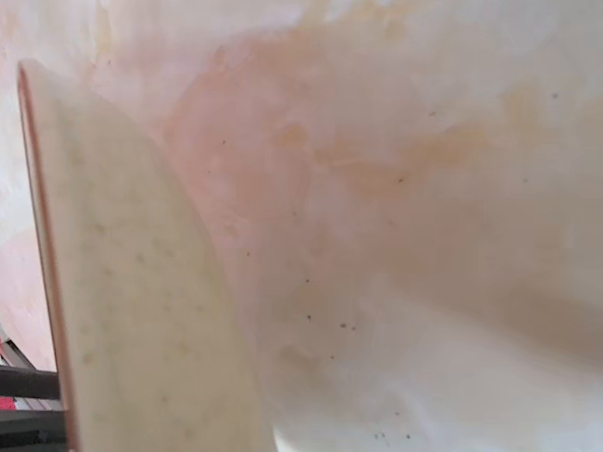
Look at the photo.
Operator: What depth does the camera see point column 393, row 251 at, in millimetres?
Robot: roughly 136 mm
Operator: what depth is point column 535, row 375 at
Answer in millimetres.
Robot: roughly 117 mm
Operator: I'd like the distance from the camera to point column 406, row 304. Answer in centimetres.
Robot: roughly 13.7 cm
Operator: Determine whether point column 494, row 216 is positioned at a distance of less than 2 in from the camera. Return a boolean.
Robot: false
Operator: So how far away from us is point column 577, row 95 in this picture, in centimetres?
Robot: roughly 9.9 cm
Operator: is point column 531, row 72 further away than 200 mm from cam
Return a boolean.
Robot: false
